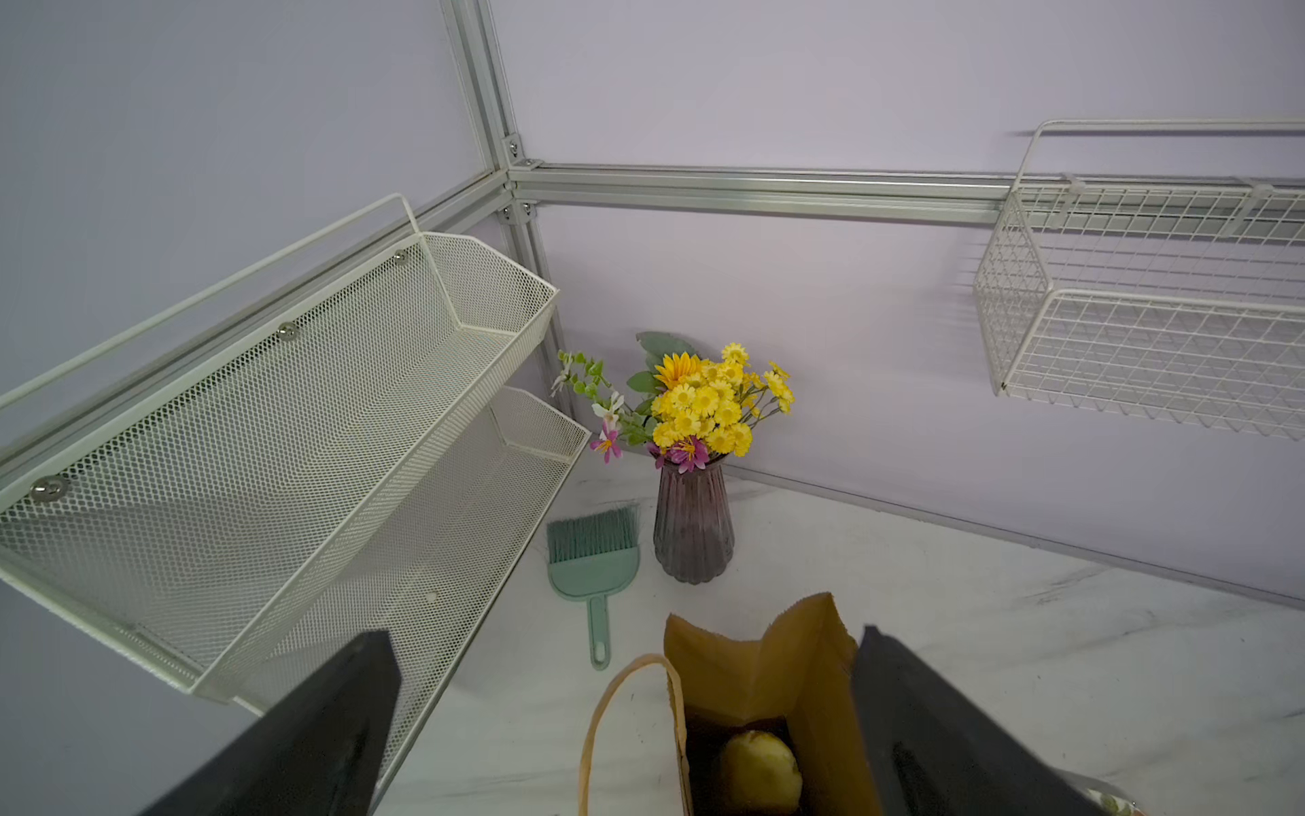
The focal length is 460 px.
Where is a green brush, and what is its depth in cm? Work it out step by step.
Pixel: (593, 557)
Endpoints: (592, 513), (597, 669)
Size in pixels = √((597 − 592)² + (669 − 513)²) = 156 px
Actual size ≈ 18.9 cm
Distance from the camera = focal length × actual size / size in pixels = 460 × 18.9 / 156 = 55.7 cm
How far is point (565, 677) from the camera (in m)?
0.514
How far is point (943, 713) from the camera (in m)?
0.072
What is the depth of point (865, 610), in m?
0.533
